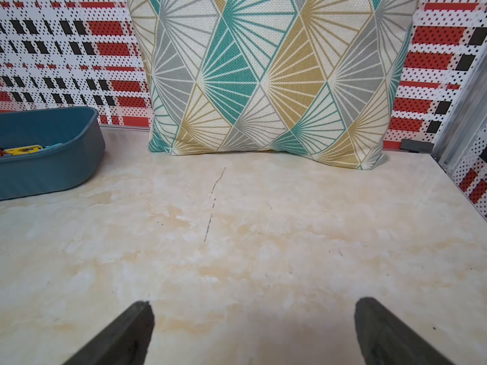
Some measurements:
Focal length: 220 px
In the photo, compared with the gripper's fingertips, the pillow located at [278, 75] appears higher.
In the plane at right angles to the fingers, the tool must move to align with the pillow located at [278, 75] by 3.2 cm to the right and 8.8 cm up.
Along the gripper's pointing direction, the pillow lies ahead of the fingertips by 23.0 cm.
